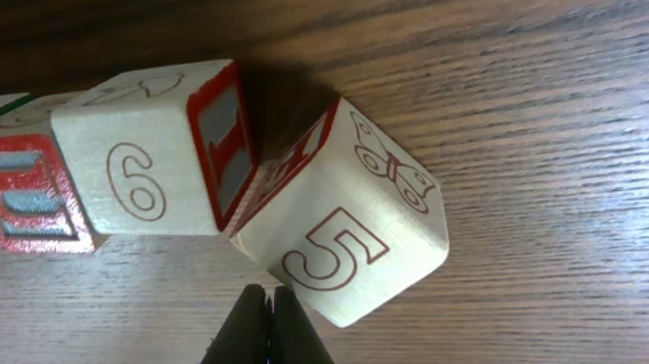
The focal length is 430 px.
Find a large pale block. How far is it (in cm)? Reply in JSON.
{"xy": [342, 227], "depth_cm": 8.1}
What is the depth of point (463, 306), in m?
0.11
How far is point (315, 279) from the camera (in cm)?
8.7
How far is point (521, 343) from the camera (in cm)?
11.5
